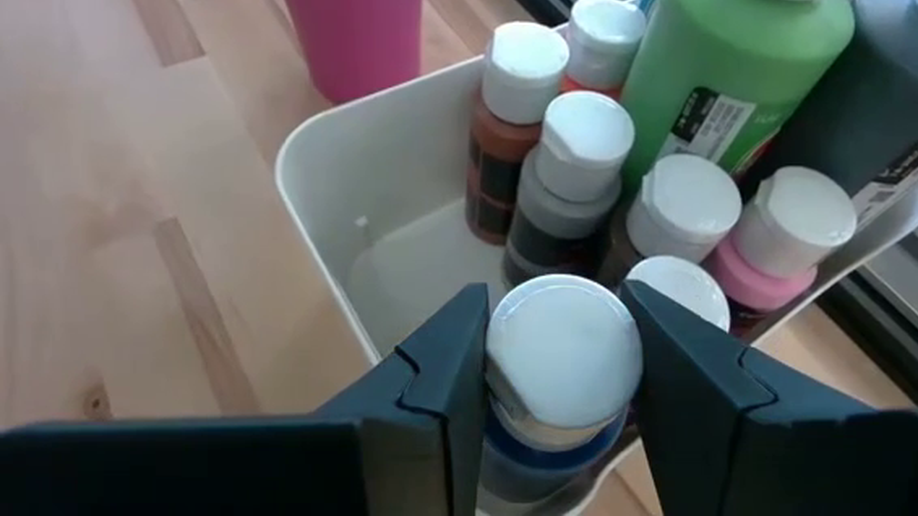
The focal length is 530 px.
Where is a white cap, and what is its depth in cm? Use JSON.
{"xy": [527, 51], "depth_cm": 16.8}
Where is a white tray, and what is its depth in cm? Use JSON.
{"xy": [373, 158], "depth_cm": 19.8}
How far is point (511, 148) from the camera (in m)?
0.185
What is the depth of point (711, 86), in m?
0.137
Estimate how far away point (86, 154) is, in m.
0.248
